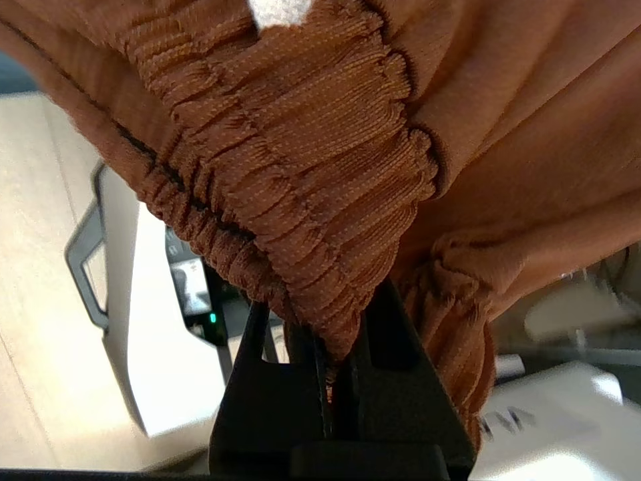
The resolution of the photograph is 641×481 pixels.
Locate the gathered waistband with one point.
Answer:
[287,174]

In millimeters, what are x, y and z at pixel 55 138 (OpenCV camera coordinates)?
(-470, -180, 720)

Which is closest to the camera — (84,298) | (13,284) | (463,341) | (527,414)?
(463,341)

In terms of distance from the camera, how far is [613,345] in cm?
28.0

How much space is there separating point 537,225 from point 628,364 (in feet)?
0.623

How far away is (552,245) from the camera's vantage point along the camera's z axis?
137mm

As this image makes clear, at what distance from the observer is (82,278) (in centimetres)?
60.2

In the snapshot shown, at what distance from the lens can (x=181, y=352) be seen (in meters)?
0.675

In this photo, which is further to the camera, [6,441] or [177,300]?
[6,441]

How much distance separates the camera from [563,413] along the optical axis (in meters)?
0.232

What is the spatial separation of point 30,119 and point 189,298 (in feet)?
1.361

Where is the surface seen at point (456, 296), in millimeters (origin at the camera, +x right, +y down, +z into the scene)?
(39, 16, 130)

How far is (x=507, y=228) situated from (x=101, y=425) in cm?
117.1

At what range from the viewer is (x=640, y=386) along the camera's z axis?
0.877ft

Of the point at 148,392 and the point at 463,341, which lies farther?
the point at 148,392

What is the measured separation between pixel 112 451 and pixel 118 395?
7.71 inches

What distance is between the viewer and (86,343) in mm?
912

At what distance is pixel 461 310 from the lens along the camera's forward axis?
0.427 ft
